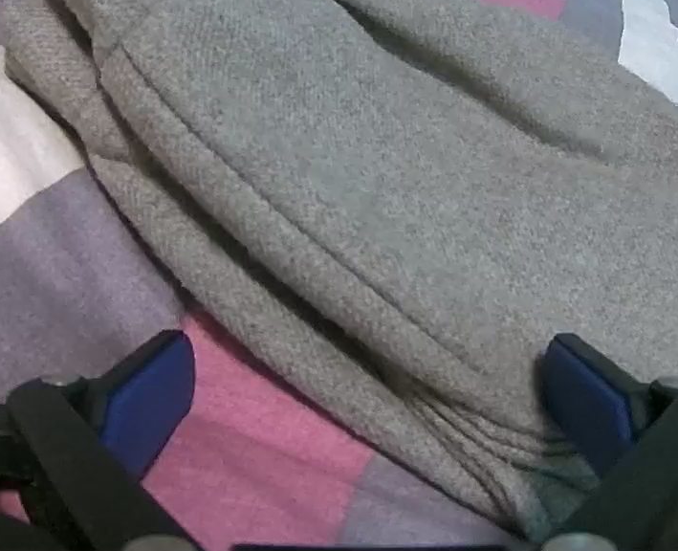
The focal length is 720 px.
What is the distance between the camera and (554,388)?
0.131 m

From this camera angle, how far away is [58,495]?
0.073m

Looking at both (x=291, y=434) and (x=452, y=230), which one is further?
(x=452, y=230)

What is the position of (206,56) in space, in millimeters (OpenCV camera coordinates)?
(-31, -50, 157)

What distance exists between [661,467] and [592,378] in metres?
0.042

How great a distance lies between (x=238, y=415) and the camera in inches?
5.17

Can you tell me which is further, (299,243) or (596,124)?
(596,124)

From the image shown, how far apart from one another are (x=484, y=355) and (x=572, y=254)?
0.162ft

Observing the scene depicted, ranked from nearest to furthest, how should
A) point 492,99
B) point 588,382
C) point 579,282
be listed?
point 588,382, point 579,282, point 492,99

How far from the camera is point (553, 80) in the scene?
0.206 metres

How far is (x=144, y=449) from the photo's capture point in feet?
0.367

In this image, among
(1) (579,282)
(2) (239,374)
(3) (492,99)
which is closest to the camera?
(2) (239,374)

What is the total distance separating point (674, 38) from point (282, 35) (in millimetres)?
466

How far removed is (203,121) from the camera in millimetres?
146

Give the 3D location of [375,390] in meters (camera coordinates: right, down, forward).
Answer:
(0.007, 0.023, 0.139)

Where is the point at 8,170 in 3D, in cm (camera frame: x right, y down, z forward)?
(-7.5, -2.2, 14.9)

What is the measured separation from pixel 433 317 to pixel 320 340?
0.023 metres

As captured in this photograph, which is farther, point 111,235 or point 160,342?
point 111,235

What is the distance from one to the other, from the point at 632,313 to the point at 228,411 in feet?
0.330

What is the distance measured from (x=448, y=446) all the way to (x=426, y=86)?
0.105 metres

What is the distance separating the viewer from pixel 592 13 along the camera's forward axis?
0.459m

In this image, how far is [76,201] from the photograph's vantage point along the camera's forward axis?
153mm

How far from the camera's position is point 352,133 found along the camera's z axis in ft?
0.540
